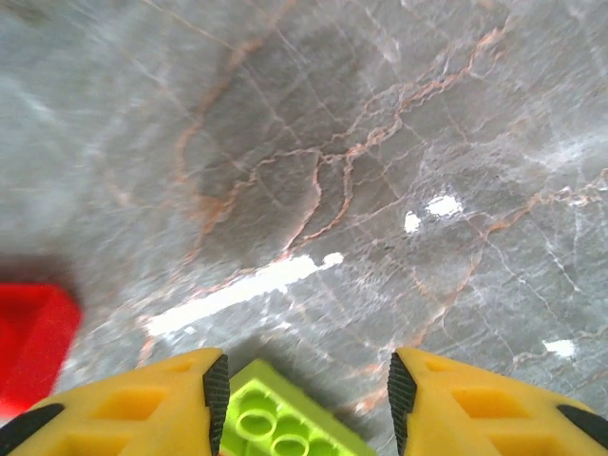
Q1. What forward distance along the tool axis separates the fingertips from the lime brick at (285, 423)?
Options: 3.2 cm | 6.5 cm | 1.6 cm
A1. 1.6 cm

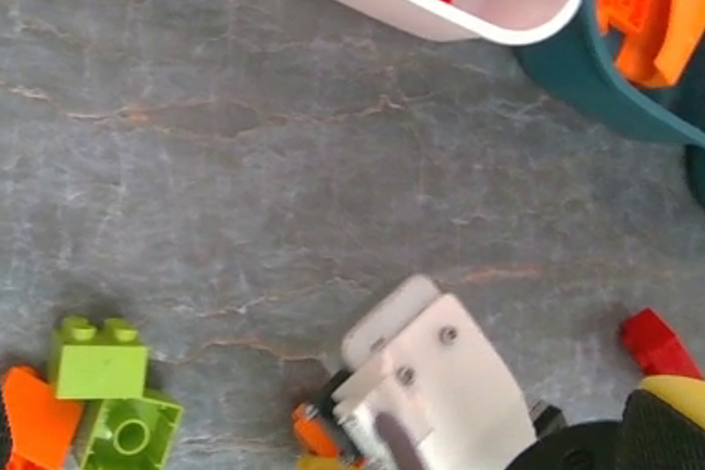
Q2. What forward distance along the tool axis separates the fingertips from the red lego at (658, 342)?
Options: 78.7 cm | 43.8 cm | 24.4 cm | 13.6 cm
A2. 24.4 cm

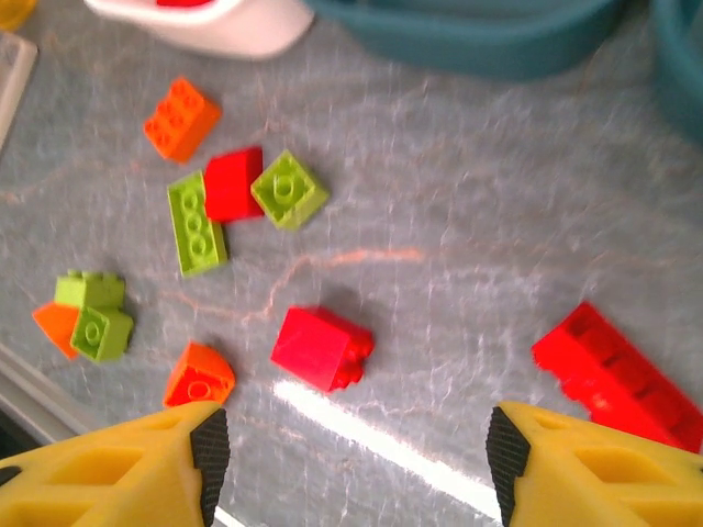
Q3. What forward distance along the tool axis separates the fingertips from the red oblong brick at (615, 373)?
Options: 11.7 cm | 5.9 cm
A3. 5.9 cm

